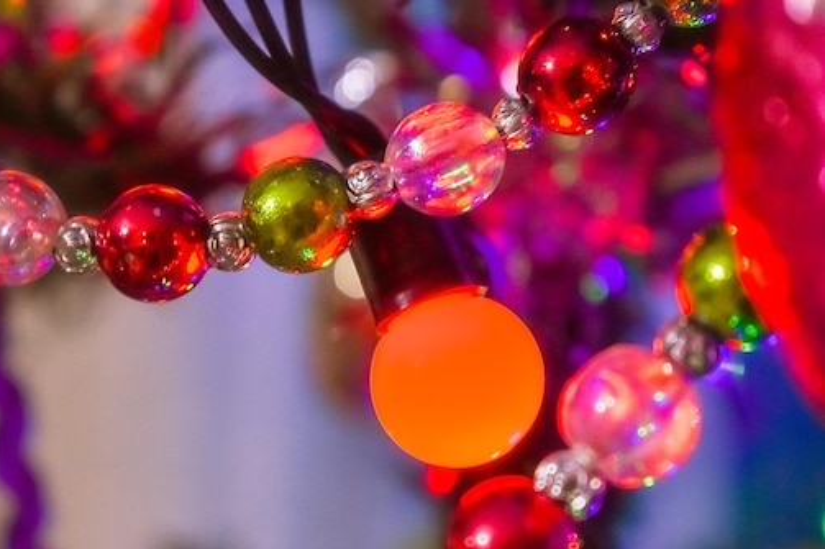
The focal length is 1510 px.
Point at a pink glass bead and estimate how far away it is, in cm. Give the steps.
Pixel: (630, 415)
Edge pixels: (579, 369), (684, 461)
Size in pixels = sqrt((684 - 579)**2 + (461 - 369)**2) = 140 px
Physical size ~ 1.0 cm
Depth = focal length * physical size / size in pixels = 1510 * 1.0 / 140 = 10.8 cm
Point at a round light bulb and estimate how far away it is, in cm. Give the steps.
Pixel: (456, 379)
Edge pixels: (456, 289), (460, 467)
Size in pixels = sqrt((460 - 456)**2 + (467 - 289)**2) = 178 px
Physical size ~ 1.3 cm
Depth = focal length * physical size / size in pixels = 1510 * 1.3 / 178 = 11.0 cm
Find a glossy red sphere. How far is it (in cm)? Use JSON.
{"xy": [514, 546], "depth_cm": 11.1}
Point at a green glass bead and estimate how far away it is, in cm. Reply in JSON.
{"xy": [719, 289], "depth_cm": 11.1}
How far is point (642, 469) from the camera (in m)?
0.113
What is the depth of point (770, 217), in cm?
9.7
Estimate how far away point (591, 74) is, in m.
0.100
